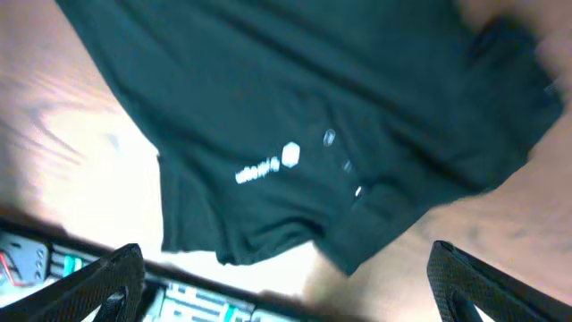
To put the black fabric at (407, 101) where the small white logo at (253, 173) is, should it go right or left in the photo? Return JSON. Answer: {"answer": "left"}
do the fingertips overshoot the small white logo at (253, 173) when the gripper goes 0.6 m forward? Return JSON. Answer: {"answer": true}
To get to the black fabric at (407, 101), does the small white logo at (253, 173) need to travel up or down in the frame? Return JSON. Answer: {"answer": "up"}
